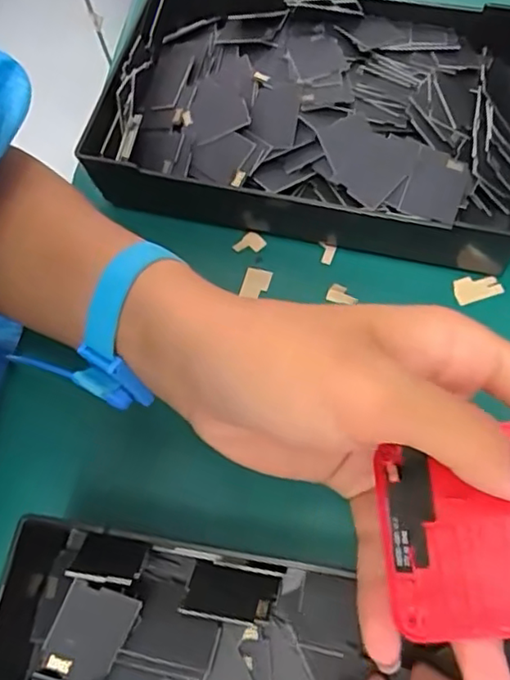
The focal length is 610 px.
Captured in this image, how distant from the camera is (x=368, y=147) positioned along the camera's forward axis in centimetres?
32.8

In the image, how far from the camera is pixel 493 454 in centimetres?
18.6

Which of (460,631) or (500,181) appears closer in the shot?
(460,631)

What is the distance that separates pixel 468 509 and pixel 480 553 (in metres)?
0.013

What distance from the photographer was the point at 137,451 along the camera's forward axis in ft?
1.148

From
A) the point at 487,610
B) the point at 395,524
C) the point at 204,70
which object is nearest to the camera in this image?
the point at 487,610

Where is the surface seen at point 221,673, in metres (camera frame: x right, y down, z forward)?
(-0.014, 0.140, 0.286)

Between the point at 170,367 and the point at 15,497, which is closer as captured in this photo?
the point at 170,367

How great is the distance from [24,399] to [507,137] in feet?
1.062

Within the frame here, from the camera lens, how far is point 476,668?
19.7cm

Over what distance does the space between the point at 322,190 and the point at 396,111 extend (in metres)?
0.063

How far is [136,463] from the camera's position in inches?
13.77

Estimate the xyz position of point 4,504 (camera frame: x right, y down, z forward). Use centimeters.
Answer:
(-13.5, 8.6, 35.1)

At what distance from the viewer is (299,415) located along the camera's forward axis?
19.1 centimetres

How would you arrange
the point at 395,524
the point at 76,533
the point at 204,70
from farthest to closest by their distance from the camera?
the point at 204,70, the point at 76,533, the point at 395,524

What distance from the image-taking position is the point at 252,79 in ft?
1.148

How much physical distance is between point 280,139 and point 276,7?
0.102 metres

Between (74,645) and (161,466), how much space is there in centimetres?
9.2

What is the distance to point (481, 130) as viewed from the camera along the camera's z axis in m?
0.337

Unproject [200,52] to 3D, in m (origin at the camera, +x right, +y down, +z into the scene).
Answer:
(-0.036, -0.189, 0.376)

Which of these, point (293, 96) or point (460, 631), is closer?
point (460, 631)

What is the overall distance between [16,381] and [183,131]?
0.175 metres

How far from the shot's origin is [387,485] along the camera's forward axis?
222 millimetres
